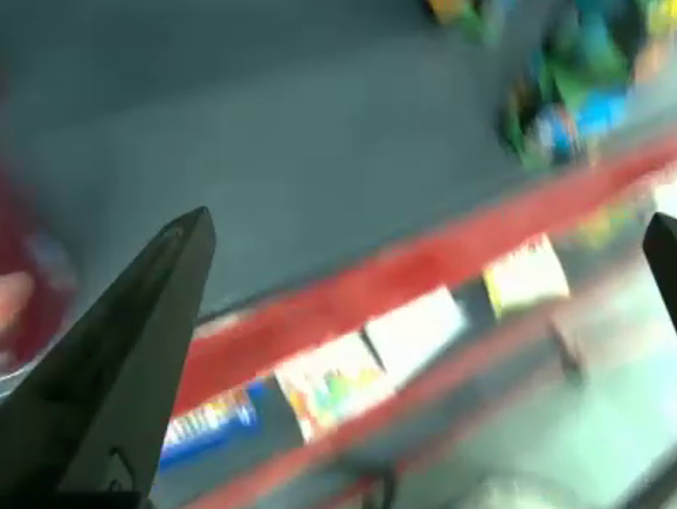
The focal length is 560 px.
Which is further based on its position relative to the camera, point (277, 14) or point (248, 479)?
point (248, 479)

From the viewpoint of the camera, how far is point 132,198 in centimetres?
30.2

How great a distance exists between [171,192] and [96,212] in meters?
0.04

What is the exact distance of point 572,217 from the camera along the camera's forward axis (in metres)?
0.36

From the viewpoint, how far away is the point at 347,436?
2.243 feet

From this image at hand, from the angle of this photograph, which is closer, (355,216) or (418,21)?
(355,216)

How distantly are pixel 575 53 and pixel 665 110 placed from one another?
129mm

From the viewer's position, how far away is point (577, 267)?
32.12 inches

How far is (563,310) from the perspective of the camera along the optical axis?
0.80m

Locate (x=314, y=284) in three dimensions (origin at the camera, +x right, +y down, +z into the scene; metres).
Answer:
(-0.011, 0.015, 0.282)

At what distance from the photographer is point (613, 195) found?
36.9 cm

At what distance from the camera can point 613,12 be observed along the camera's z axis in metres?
0.27

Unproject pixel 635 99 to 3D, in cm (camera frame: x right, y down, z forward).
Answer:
(20.9, -10.9, 37.6)

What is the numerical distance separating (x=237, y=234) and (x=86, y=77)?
0.469 feet

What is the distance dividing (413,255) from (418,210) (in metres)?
0.03

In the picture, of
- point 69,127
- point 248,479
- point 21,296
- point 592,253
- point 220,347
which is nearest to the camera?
point 21,296

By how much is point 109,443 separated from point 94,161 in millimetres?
261

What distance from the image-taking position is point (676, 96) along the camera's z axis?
1.257 feet

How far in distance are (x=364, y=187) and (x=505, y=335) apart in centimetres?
52.8

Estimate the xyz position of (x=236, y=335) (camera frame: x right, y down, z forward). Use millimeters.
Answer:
(-47, 38, 269)

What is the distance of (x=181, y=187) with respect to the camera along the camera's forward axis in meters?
0.31

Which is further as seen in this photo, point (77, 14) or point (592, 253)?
point (592, 253)

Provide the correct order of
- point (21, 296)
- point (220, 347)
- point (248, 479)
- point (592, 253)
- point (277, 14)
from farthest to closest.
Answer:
point (592, 253), point (248, 479), point (277, 14), point (220, 347), point (21, 296)
